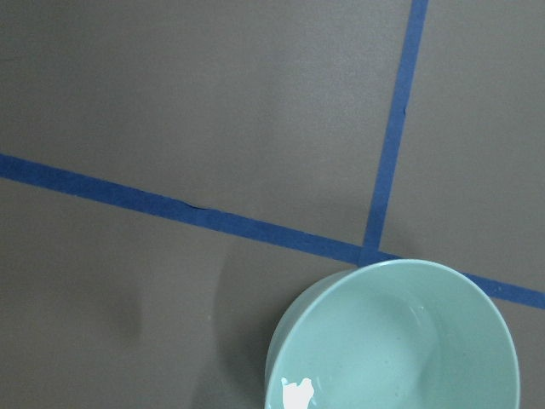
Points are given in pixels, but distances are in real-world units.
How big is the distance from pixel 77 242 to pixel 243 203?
3.10 inches

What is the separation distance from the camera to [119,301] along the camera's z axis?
0.185 m

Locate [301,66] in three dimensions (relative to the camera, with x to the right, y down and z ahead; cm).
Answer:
(1.5, -7.3, 20.7)

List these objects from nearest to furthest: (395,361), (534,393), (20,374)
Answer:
(20,374) → (395,361) → (534,393)

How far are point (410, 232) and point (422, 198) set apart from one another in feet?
0.068

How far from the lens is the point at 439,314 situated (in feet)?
0.660

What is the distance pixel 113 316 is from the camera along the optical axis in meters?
0.185

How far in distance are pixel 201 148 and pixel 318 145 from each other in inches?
2.39

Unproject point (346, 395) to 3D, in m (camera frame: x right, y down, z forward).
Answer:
(0.038, 0.098, 0.204)

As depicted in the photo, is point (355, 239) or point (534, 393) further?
point (534, 393)

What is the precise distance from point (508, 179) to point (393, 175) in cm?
7.7

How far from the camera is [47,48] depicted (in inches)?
7.04

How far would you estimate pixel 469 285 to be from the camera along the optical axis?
17.3 cm

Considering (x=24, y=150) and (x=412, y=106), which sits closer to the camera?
(x=24, y=150)

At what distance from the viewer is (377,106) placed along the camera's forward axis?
0.710 feet

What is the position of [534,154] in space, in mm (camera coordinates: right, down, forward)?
(161, -32, 242)

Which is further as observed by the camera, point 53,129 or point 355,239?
point 355,239

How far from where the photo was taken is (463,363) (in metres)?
0.198

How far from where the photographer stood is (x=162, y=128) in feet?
0.624

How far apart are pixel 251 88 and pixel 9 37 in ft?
0.363

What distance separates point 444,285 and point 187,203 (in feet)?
0.416

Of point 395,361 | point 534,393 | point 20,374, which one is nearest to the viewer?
point 20,374

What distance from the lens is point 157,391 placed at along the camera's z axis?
18.9cm
